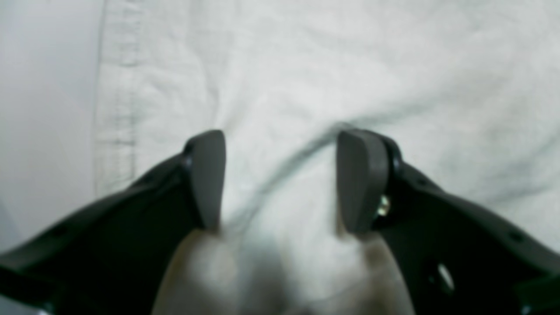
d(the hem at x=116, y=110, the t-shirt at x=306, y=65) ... 100mm
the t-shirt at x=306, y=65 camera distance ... 115mm
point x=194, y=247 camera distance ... 109mm
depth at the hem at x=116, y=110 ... 123mm
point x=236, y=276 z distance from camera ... 110mm
